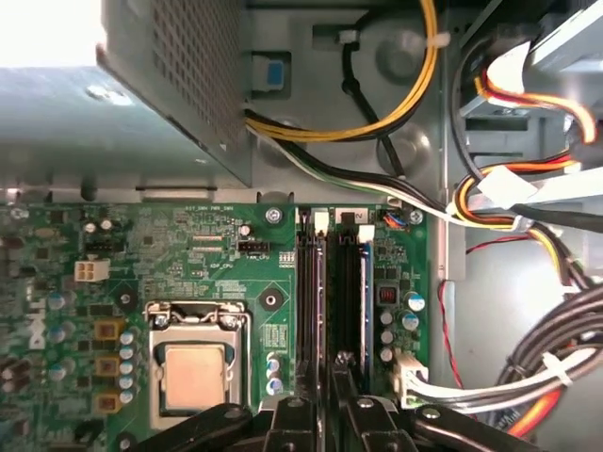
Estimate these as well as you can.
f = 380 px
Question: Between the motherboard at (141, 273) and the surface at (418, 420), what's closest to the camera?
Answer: the surface at (418, 420)

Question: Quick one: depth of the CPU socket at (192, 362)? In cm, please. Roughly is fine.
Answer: approximately 19 cm

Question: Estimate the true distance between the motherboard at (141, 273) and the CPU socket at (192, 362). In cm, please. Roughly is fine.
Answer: approximately 5 cm

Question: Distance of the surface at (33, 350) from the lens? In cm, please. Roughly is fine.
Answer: approximately 19 cm

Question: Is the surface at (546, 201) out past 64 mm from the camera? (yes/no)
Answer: yes

